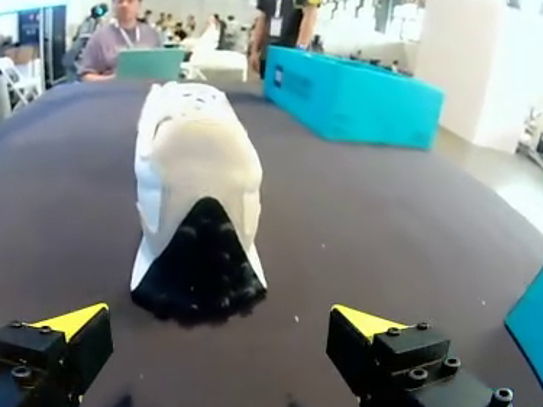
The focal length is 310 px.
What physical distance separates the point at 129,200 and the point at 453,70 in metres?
5.619

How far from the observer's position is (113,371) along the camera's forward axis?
0.135 m

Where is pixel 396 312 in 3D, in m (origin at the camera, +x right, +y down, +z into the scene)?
(0.100, 0.083, 0.214)

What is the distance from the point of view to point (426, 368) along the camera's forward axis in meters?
0.058

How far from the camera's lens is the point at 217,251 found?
162 millimetres

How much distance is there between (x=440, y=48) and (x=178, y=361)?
19.209 ft

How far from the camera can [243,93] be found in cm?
79.1

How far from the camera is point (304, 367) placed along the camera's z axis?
165mm

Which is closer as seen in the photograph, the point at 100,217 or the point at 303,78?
the point at 100,217

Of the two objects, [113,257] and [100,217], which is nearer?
[113,257]

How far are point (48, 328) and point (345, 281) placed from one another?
0.212 m

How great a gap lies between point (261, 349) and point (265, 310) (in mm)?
32

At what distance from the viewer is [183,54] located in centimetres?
133.1

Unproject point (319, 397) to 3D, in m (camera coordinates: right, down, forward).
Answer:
(0.032, 0.110, 0.148)

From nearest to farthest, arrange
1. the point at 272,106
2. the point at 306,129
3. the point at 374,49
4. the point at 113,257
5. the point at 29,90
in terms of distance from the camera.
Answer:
the point at 113,257 → the point at 306,129 → the point at 272,106 → the point at 29,90 → the point at 374,49

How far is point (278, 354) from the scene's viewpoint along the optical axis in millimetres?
171

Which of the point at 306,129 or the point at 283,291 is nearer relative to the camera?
the point at 283,291

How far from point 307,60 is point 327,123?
151 mm

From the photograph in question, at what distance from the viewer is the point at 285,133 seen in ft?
1.741

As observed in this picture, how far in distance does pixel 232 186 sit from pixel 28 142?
0.423 meters

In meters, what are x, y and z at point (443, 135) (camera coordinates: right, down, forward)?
(2.869, -1.075, 4.354)

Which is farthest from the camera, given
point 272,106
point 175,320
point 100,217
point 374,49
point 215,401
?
point 374,49

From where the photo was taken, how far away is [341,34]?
6.144 meters
